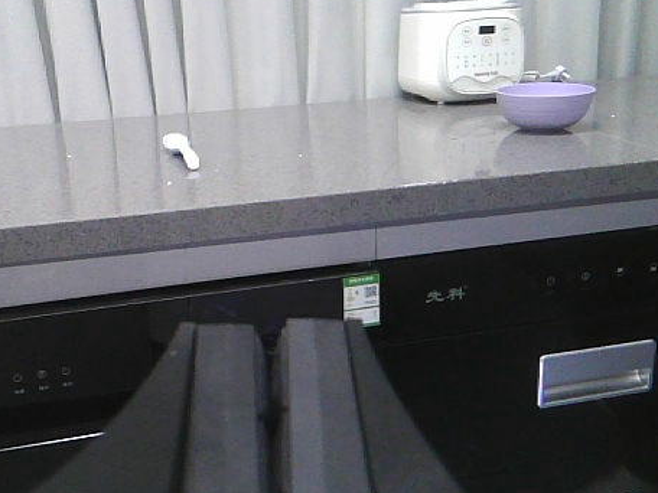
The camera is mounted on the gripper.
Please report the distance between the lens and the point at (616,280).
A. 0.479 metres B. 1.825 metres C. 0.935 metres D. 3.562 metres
C. 0.935 metres
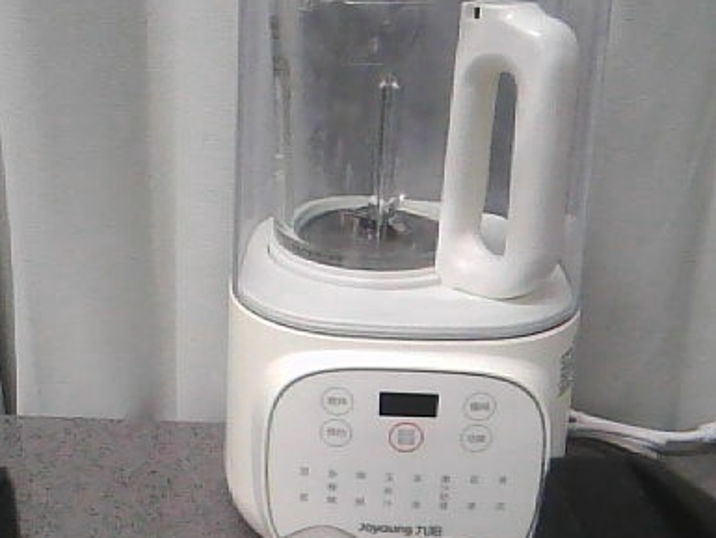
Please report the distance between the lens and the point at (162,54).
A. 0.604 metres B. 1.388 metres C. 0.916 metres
A. 0.604 metres
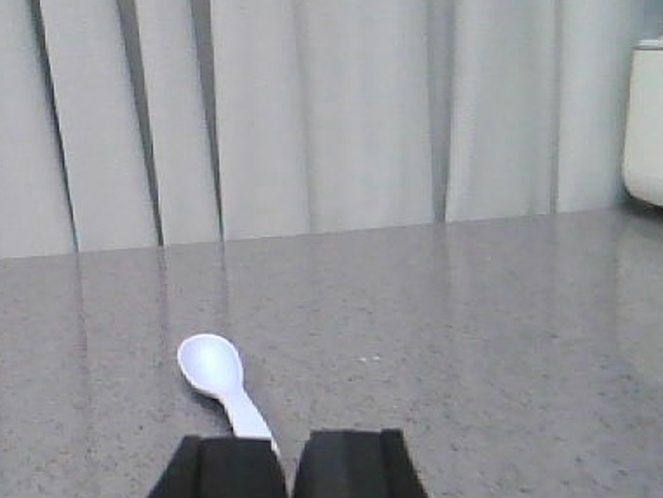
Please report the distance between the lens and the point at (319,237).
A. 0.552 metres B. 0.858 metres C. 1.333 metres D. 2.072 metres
B. 0.858 metres
